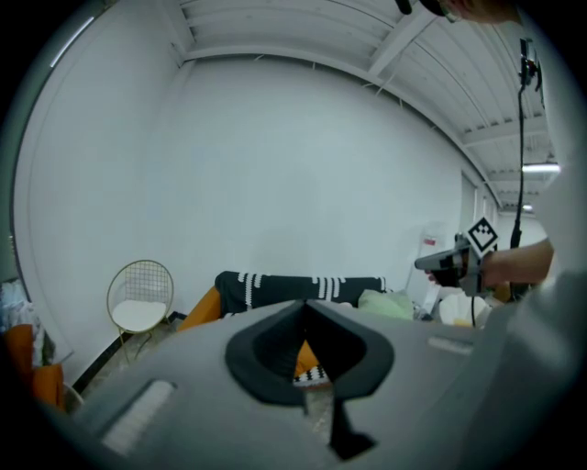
<question>Depth estimate for the pillow at pixel (x=386, y=304), please. In centimetres, please. Number only.</question>
<answer>96.3</answer>
<question>Which is nearer to us in this shot, the point at (x=410, y=130) or the point at (x=210, y=209)?</question>
<answer>point at (x=210, y=209)</answer>
<question>distance camera the point at (x=319, y=287)
In centimetres, please. Number only.</question>
<answer>123.9</answer>
<question>Does the gap between the lens and the point at (x=393, y=189) exceed 210 centimeters?</question>
<answer>no</answer>
<question>does the point at (x=346, y=162) sit further than 50 centimeters away from the lens</question>
<answer>yes</answer>
<question>How far off is the point at (x=366, y=198) from whoever took this picture? In centimetres, please. Number only.</question>
<answer>124.5</answer>
